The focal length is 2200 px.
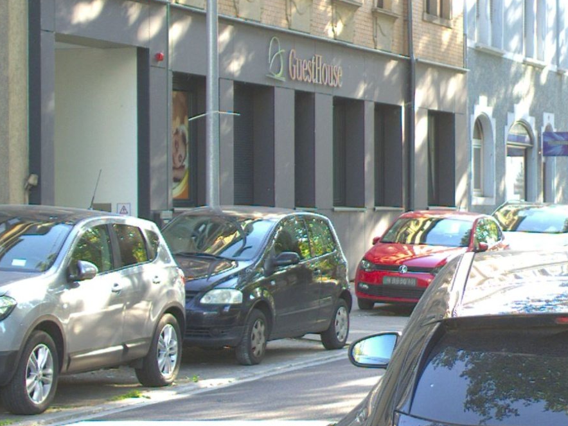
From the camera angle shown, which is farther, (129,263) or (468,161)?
(468,161)

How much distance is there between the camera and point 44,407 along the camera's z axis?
1717cm

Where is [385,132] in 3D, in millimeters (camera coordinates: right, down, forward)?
(1893, -1487, 40827)

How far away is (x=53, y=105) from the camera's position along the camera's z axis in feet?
90.4

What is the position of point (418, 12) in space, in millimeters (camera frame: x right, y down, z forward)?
(2629, -3893, 43023)

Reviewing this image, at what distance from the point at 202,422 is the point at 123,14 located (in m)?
13.3

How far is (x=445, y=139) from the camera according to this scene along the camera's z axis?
46533 mm

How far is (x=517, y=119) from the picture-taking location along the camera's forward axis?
167 ft

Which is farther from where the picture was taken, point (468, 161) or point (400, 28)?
point (468, 161)

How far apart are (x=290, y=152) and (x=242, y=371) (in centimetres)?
1483

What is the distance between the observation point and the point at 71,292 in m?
17.5

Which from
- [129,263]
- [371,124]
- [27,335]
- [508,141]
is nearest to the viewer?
[27,335]

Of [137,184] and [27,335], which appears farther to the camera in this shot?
[137,184]

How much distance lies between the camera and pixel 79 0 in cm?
2800

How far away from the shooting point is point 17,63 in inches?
1056

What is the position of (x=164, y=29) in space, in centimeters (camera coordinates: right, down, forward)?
(-165, -251, 3054)

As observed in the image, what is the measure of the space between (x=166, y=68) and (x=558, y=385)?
2558 centimetres

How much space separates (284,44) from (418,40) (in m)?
7.96

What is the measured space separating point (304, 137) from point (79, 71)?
20.3ft

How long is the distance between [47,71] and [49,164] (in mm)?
1149

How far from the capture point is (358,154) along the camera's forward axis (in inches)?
1603

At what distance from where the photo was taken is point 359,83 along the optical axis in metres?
39.2

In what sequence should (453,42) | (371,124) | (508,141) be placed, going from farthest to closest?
(508,141), (453,42), (371,124)
